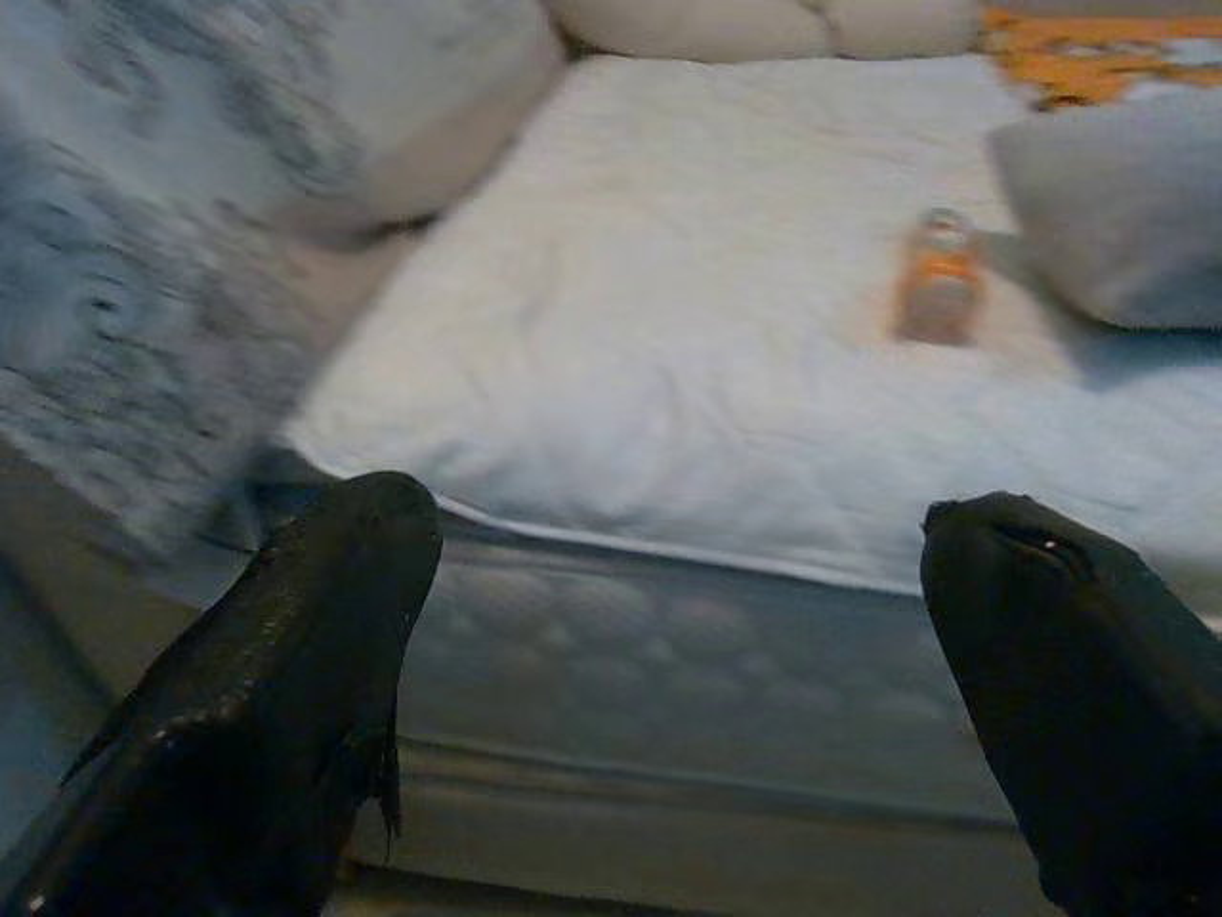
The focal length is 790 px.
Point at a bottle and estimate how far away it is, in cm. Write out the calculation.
Pixel: (938, 283)
Opposite edges: (904, 270), (981, 285)
Apparent span = √((981 − 904)² + (285 − 270)²) = 78 px
True span ≈ 5.3 cm
Depth = focal length × true span / apparent span = 790 × 5.3 / 78 = 53.7 cm
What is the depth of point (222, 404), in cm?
46.2
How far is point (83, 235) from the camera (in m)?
0.394
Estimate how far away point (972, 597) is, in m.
0.087
